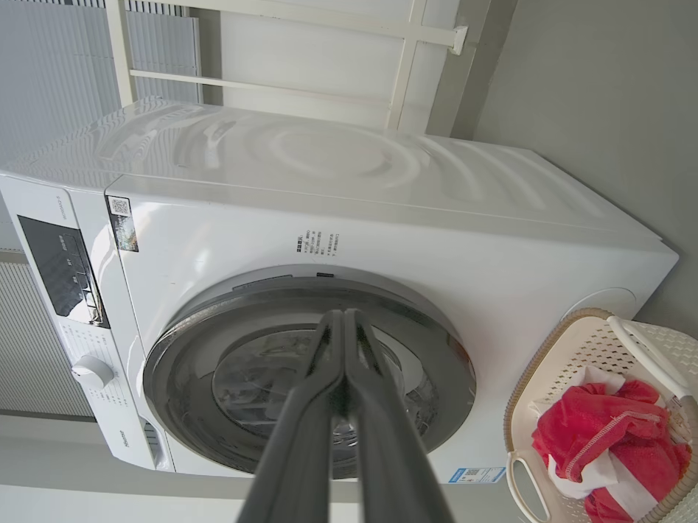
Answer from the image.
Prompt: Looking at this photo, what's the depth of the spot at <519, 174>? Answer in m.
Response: 0.663 m

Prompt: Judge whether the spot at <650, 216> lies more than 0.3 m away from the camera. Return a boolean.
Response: true

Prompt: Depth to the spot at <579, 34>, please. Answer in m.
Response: 0.740 m

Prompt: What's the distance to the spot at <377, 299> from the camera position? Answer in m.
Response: 0.434 m

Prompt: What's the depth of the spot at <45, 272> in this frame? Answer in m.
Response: 0.438 m

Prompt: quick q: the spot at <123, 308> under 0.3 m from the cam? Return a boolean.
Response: false

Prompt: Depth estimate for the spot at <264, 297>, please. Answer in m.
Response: 0.419 m

